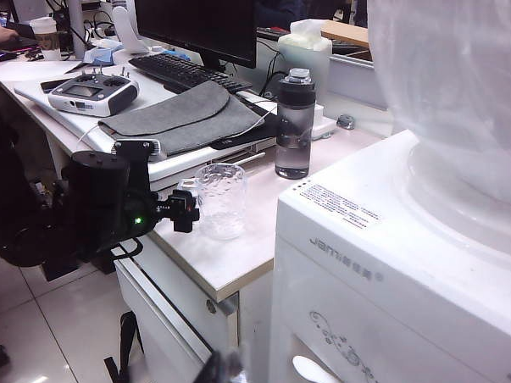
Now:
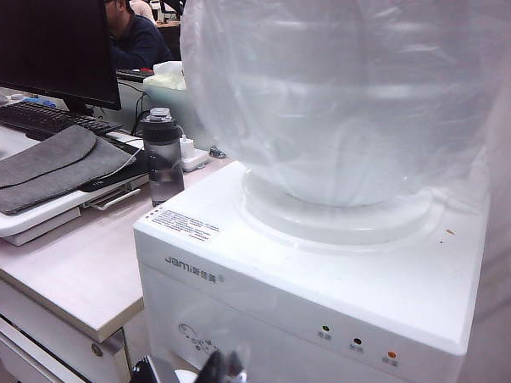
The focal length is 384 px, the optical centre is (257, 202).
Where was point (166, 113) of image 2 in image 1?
[306, 74]
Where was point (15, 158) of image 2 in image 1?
[154, 108]
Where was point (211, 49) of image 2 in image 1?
out of view
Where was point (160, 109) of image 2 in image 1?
[300, 70]
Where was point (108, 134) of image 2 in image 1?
[238, 92]
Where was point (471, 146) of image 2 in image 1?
out of view
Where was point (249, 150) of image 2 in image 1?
[449, 127]
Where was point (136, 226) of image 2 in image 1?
[282, 198]
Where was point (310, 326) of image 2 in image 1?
[498, 363]
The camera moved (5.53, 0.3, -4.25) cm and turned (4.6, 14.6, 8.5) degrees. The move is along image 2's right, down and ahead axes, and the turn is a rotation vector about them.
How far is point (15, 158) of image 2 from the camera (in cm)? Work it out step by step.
Same point in image 1: (154, 108)
Lens distortion: small
Corrected for the turn = (154, 108) rotated by (-4.6, -14.6, -8.5) degrees = (29, 157)
Parallax in x = 29 − 15 = 14 px
Pixels from centre = 29 − 257 = -228 px
Depth = (focal length × move right − pixels from centre × move ahead) / parallax = (384 × 5.53 − (-228) × (-4.25)) / 14 = (2123.52 − 969) / 14 = 1154.52 / 14 = 82.5 cm
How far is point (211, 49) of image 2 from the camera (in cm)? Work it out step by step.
Same point in image 1: out of view, so can't triangulate
Depth by eye ≈ 29.1 cm
